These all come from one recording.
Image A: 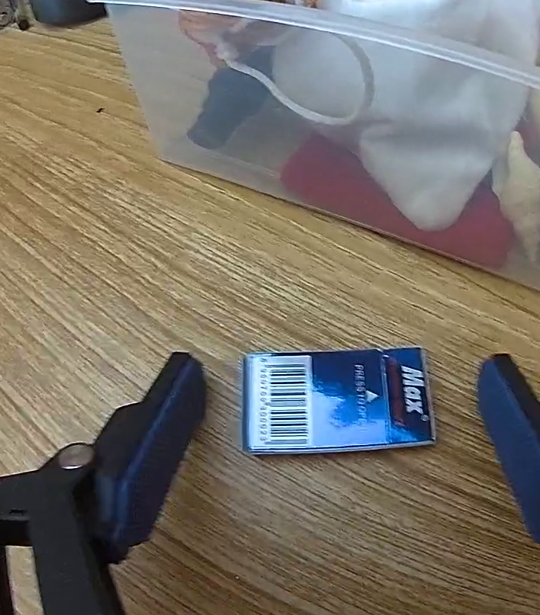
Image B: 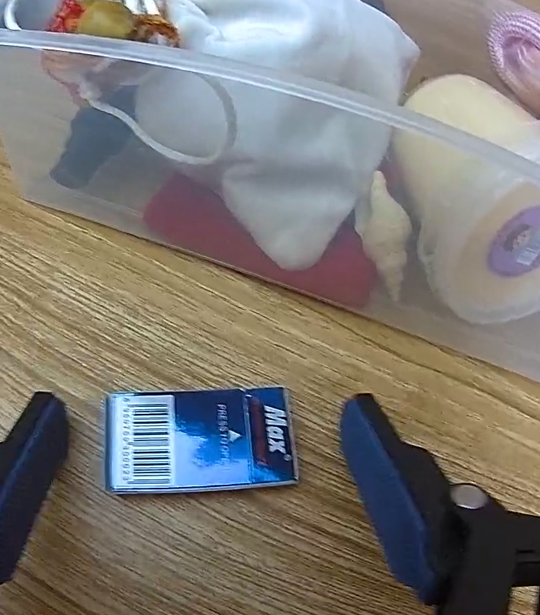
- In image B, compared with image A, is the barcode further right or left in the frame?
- left
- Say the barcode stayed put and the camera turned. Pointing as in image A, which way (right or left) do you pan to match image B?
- right
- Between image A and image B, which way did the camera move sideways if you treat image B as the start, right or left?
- left
